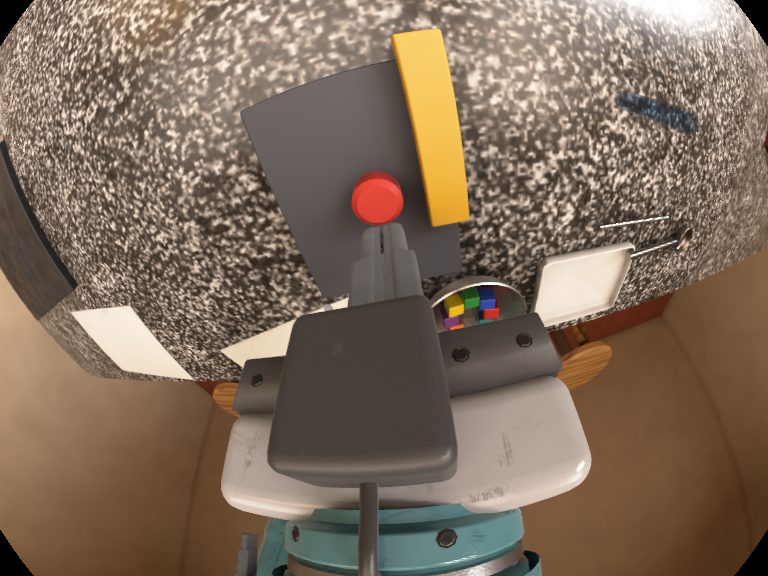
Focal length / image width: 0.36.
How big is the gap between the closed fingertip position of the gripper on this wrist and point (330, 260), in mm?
98

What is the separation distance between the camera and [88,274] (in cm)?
26.5

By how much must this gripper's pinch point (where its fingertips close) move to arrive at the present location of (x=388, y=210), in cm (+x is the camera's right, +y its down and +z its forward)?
(0.2, -2.9, 2.8)

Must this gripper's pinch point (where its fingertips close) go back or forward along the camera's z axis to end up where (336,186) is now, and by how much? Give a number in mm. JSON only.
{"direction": "forward", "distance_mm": 39}

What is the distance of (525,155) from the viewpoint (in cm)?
20.4

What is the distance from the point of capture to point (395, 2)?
0.121 m

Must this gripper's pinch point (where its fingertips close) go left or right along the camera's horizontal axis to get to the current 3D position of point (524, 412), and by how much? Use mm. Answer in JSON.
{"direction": "right", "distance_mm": 30}

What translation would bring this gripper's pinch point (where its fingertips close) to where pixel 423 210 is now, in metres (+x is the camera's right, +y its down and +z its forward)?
(0.030, -0.037, 0.054)

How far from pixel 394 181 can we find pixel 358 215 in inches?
1.39

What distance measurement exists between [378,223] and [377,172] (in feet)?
0.123

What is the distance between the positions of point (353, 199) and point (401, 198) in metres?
0.033

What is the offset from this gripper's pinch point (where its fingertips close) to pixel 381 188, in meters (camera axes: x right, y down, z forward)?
(-0.003, -0.042, 0.017)

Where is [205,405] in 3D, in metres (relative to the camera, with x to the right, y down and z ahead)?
(-1.989, 1.310, 2.400)

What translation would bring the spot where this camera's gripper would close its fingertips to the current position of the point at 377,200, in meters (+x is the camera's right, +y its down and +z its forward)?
(-0.006, -0.035, 0.023)

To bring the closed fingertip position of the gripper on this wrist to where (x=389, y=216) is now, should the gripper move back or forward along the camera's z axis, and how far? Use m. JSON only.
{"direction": "forward", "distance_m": 0.031}

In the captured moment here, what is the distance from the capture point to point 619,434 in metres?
1.380

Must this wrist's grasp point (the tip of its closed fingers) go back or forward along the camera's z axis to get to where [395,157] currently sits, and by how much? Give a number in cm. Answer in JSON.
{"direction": "forward", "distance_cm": 2.5}

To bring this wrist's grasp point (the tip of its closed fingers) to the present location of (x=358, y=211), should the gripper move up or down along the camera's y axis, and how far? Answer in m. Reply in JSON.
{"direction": "up", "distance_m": 0.029}

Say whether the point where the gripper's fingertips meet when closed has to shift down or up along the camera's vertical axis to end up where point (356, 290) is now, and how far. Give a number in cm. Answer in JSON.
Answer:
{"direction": "down", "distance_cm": 2.6}

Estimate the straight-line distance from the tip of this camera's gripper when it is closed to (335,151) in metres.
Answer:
0.084
